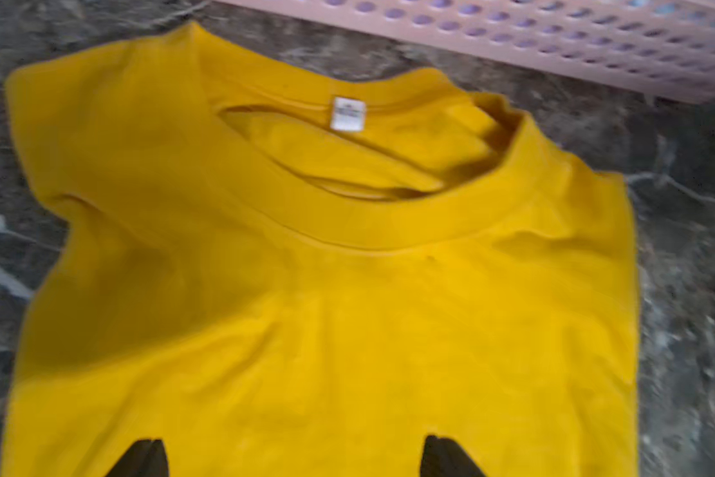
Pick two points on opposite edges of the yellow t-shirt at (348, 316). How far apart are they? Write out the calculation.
True size ~ 28.7 cm
Opposite edges: (26, 316), (636, 316)
Apparent size = 636 - 26 = 610 px
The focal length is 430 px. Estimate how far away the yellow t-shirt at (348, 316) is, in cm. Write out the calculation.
Distance from the camera = focal length * true size / apparent size = 430 * 28.7 / 610 = 20.2 cm
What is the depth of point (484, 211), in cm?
20.4
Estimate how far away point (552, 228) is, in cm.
21.8
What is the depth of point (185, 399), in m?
0.170
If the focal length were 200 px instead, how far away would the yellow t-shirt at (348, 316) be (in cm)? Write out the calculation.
Distance from the camera = focal length * true size / apparent size = 200 * 28.7 / 610 = 9.4 cm
